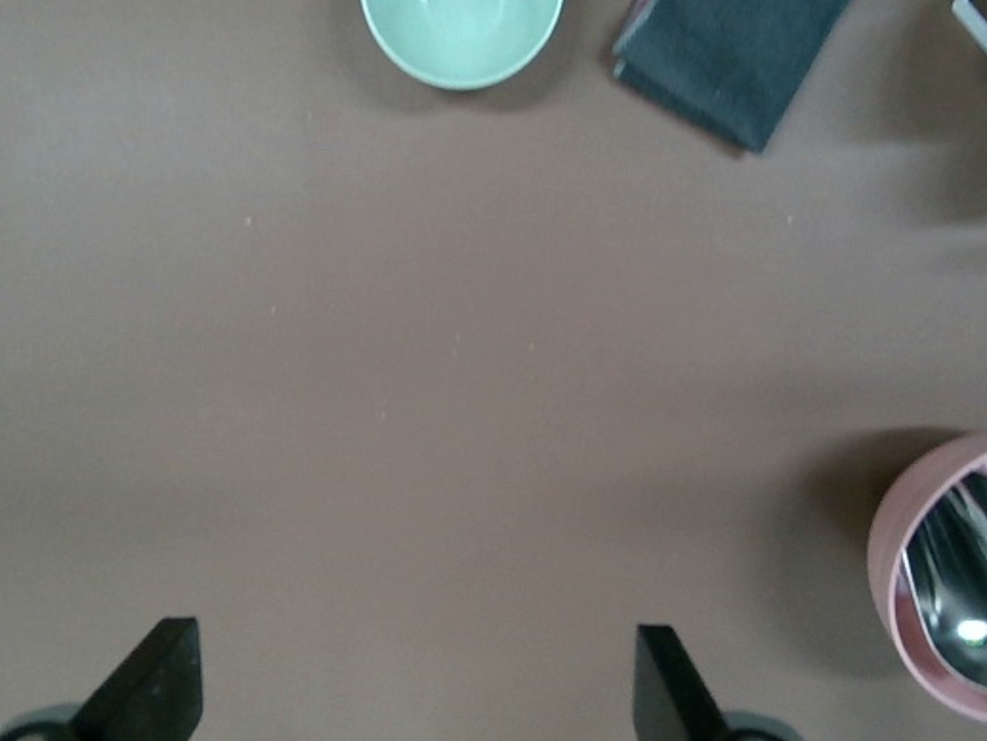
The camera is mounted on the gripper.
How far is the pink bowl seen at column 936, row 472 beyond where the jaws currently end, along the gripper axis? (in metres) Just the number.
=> 0.291
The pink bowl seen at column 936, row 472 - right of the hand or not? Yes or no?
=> yes
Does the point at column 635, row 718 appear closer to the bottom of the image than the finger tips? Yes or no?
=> yes
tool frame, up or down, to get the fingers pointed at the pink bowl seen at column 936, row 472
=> down
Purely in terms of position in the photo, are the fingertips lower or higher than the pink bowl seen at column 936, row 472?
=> lower
